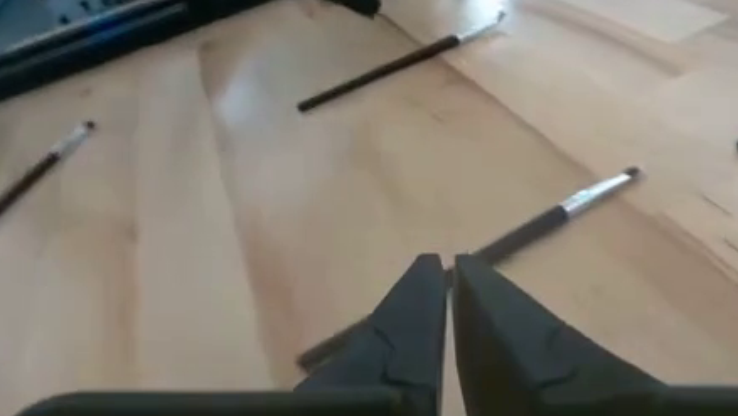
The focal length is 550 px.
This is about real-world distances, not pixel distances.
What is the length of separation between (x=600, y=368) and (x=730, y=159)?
0.178m

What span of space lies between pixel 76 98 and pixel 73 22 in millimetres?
131

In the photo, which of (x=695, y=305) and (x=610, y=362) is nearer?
(x=610, y=362)

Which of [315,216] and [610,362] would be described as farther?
[315,216]

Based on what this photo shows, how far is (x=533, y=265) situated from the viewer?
186 millimetres

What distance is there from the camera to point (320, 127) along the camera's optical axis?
0.955 ft

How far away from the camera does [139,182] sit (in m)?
0.295

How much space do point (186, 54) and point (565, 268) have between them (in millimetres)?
352

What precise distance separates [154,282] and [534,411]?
20.0cm

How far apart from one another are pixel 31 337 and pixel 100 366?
0.143 ft

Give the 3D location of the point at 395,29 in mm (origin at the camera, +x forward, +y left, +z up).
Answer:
(364, -18, 121)

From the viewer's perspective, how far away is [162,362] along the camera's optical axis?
0.196 meters

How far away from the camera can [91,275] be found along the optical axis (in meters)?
0.245

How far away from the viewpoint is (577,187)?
0.208 metres

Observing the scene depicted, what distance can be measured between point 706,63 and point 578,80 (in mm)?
58

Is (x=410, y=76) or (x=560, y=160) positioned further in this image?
(x=410, y=76)

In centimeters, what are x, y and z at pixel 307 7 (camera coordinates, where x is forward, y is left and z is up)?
(44.1, 5.0, 16.3)

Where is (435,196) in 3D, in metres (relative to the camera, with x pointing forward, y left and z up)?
(0.225, -0.028, 0.005)

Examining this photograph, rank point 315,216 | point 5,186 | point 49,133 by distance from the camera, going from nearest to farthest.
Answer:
point 315,216 → point 5,186 → point 49,133

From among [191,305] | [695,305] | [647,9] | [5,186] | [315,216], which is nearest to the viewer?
[695,305]

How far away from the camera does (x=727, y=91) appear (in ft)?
0.742

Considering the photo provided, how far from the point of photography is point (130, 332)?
0.696 ft

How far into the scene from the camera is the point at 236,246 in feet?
0.767
